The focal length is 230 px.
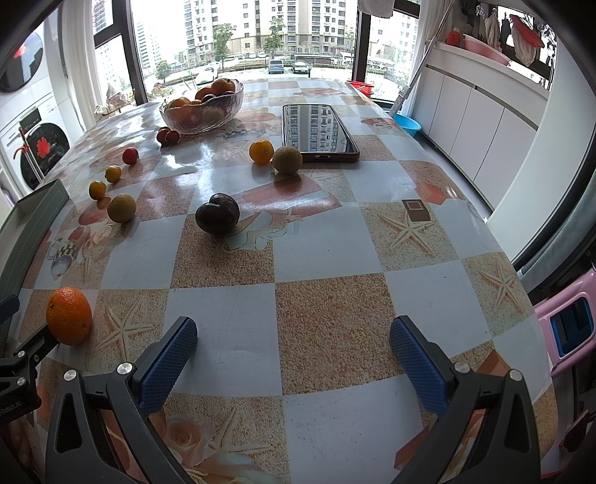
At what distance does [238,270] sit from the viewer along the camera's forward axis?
0.14m

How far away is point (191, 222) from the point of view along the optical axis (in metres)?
0.16

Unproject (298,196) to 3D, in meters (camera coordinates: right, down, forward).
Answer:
(0.005, -0.045, 0.175)

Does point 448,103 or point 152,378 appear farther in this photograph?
point 448,103

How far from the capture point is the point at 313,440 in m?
0.08

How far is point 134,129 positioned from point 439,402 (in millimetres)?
532

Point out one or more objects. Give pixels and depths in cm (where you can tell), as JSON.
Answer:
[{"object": "phone", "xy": [316, 130], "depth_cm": 23.4}, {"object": "big orange", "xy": [69, 316]}, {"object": "white cabinet", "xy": [476, 123]}, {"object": "dark plum", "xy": [217, 213], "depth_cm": 13.7}]

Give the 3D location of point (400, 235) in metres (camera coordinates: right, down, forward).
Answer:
(0.078, -0.014, 0.151)

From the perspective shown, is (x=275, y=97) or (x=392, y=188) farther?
(x=275, y=97)

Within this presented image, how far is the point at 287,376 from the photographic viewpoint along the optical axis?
3.92 inches

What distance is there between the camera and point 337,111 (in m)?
0.30

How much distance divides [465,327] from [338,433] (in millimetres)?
97

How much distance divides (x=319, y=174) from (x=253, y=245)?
9.4 cm

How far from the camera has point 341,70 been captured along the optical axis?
181.3cm

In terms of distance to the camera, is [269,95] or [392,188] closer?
[392,188]

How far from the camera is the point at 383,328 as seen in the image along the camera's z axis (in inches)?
4.43

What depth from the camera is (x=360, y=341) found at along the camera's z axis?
10.9cm

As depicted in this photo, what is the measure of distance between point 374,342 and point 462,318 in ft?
0.21
